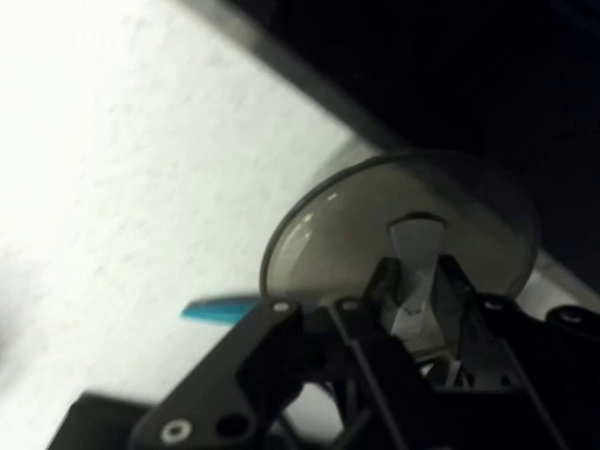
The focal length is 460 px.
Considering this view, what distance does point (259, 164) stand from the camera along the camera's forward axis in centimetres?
18.9

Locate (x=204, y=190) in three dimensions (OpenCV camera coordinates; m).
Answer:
(-0.040, -0.015, 0.197)

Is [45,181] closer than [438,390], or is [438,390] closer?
[438,390]

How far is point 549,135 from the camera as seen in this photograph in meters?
0.183

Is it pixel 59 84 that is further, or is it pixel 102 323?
pixel 102 323

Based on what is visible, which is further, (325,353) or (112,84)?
(112,84)

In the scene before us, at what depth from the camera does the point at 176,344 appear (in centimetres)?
27.3

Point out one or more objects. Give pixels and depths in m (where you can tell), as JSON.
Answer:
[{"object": "dark stove", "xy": [518, 94], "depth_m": 0.170}, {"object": "glass lid", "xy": [354, 229]}]

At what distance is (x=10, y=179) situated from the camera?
188mm

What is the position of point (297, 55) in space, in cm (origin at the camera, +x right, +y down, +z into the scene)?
(-0.1, -5.8, 15.7)

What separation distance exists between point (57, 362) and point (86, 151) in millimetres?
156

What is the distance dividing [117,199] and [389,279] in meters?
0.121

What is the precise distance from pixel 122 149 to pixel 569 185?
191 millimetres

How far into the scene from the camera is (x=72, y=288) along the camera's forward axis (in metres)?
0.235

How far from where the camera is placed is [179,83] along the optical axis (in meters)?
0.164

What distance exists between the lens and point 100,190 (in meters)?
0.194

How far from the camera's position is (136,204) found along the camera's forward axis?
0.657 ft

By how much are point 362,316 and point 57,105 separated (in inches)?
5.17
